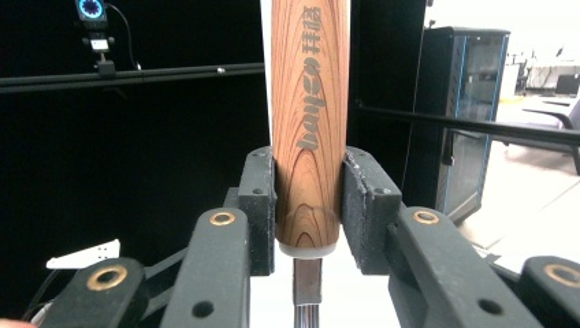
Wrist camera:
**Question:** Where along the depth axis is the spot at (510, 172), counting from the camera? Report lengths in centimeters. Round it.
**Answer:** Roughly 271 cm.

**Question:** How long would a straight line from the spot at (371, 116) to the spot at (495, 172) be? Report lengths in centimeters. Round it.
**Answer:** Around 206 cm, point to point.

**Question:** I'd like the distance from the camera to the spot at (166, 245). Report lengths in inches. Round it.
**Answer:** The camera is 48 in from the spot at (166, 245).

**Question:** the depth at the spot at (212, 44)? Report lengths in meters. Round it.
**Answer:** Close to 1.16 m.

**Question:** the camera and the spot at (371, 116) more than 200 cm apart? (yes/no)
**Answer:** No

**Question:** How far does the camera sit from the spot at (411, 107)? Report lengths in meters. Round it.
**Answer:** Roughly 1.35 m from the viewpoint.

